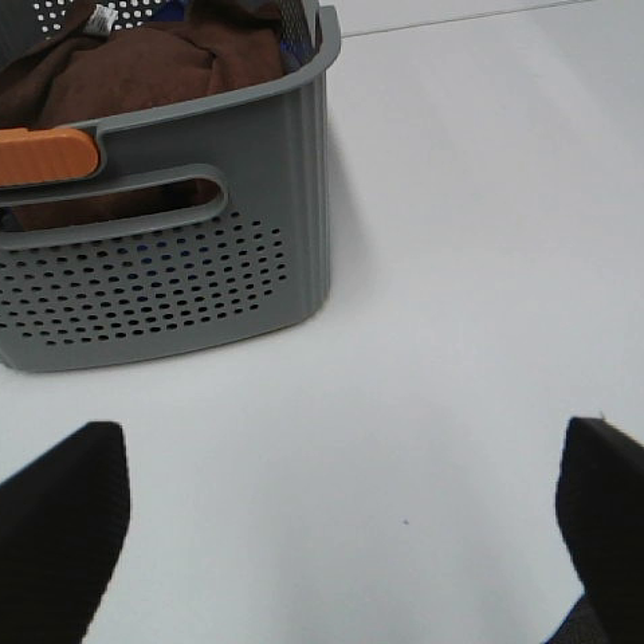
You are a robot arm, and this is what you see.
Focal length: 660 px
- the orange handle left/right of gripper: Left.
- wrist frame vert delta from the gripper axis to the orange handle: Up by 1.0 inches.
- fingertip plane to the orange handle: 7.2 inches.
